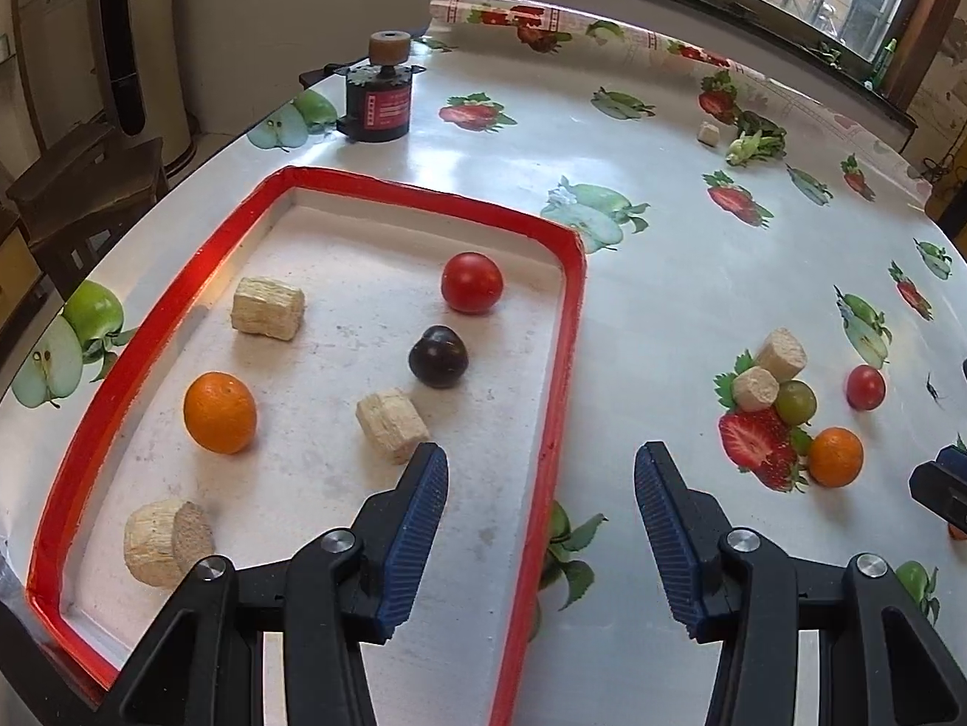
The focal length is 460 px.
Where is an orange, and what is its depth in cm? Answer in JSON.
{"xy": [220, 405], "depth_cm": 15.0}
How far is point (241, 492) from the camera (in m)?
0.156
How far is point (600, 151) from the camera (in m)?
0.398
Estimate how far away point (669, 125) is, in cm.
48.8
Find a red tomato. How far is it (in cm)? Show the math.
Pixel: (470, 286)
Endpoints: (441, 282), (503, 282)
Size in the image = 503 − 441 = 62 px
Real size ≈ 3.1 cm
Distance = focal length × real size / size in the image = 460 × 3.1 / 62 = 23.0 cm
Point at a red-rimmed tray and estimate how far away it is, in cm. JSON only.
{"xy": [314, 225], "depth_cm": 26.1}
